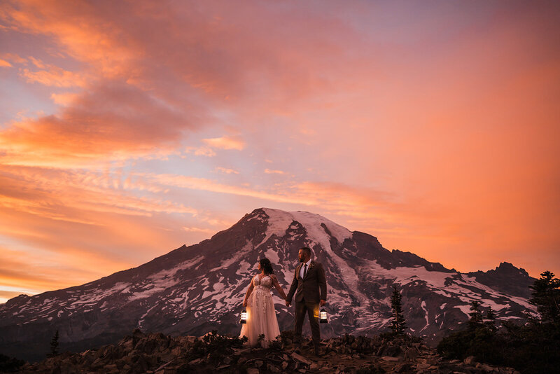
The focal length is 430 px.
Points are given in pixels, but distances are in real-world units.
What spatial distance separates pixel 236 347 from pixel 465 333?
10.1m

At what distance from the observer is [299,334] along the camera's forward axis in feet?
65.5

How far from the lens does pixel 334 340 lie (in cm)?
2256

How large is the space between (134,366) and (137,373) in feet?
1.50

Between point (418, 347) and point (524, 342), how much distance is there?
199 inches

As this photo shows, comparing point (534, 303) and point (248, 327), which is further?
point (534, 303)

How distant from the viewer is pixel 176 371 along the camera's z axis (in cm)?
1556

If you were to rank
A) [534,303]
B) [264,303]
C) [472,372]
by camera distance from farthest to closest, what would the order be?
[534,303], [264,303], [472,372]

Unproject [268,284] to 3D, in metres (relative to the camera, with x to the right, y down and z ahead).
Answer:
(-0.50, 4.26, 18.62)

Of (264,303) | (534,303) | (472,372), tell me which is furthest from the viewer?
(534,303)

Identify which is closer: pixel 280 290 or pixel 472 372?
pixel 472 372

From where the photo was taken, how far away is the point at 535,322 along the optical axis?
826 inches

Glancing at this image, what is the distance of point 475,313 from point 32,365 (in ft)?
140

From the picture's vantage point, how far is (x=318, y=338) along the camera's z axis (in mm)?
18469

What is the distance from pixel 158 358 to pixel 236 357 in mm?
3861

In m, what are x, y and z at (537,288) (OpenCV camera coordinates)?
(26.72, 10.58, 44.38)

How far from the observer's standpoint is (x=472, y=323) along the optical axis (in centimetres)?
3192

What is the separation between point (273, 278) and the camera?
731 inches

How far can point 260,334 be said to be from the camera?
18.2 m

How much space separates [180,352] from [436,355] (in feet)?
37.3

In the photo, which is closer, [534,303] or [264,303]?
[264,303]

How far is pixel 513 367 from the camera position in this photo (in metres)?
15.7

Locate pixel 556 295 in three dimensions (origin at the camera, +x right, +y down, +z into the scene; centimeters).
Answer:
(2244, 885, 3472)
